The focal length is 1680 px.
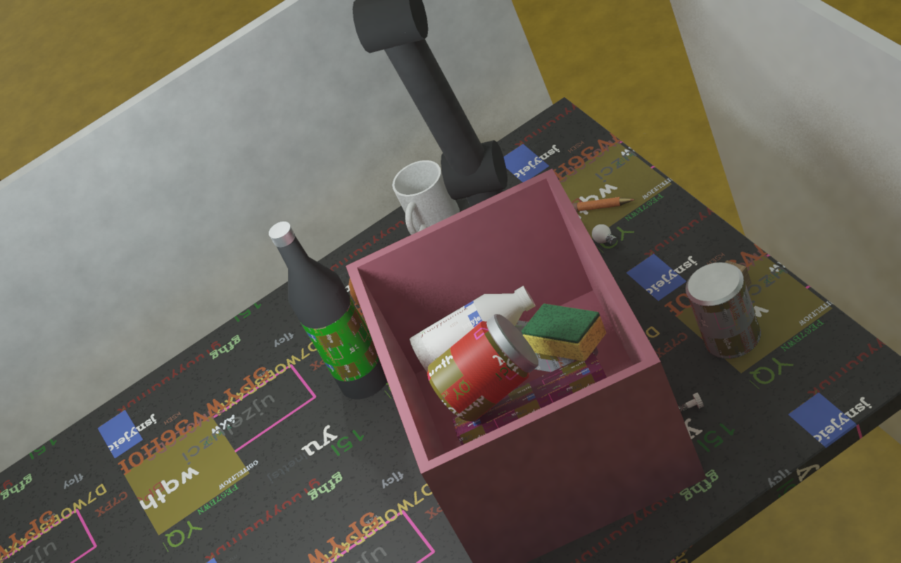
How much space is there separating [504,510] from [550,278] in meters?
0.428

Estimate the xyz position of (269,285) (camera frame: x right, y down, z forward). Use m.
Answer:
(-0.290, 0.006, 2.697)

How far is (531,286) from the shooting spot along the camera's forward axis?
2.301m

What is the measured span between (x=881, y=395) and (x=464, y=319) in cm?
51.9

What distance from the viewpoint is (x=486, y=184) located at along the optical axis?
2357 millimetres

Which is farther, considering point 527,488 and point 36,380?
point 36,380

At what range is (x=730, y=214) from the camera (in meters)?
3.535

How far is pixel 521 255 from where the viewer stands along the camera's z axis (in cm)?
226.2

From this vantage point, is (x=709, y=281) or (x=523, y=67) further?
(x=523, y=67)

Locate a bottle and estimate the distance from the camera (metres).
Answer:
(330,319), 2.242 metres

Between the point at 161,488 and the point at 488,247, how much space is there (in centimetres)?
58.1

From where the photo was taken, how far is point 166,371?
2.536m

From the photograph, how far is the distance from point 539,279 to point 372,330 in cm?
29.9

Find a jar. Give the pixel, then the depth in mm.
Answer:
(482, 368), 1971 mm

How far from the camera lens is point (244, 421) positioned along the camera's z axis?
2.400 m

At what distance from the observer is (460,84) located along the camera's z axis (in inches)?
105.56

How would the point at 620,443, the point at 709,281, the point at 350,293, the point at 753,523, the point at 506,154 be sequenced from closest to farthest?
the point at 620,443 → the point at 709,281 → the point at 350,293 → the point at 506,154 → the point at 753,523

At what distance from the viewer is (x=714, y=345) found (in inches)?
84.75

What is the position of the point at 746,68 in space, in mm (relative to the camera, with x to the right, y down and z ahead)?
(456, -328, 2582)
